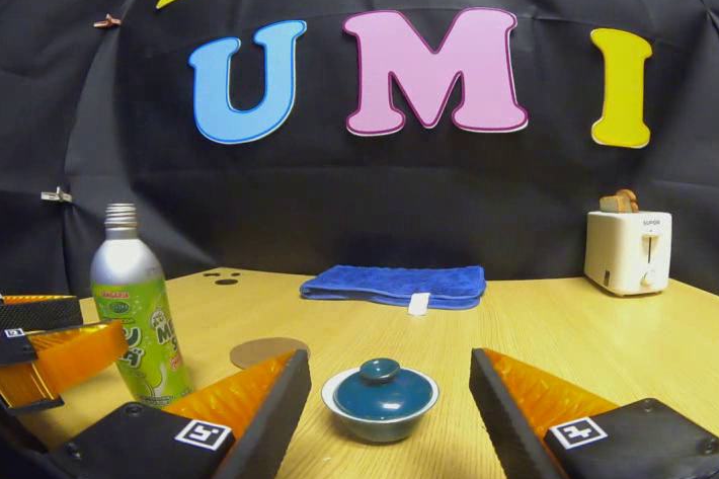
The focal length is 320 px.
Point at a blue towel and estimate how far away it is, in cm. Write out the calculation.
Location: (397, 287)
Opposite edges: (301, 287), (485, 287)
Size in the image = 485 - 301 = 184 px
Actual size ~ 35.1 cm
Distance from the camera = focal length * actual size / size in the image = 320 * 35.1 / 184 = 61.0 cm
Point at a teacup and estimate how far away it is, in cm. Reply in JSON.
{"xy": [381, 418], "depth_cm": 16.3}
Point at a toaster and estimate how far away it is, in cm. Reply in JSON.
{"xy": [630, 248], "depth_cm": 44.3}
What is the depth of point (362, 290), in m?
0.583
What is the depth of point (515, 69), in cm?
56.0
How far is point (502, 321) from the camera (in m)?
0.441
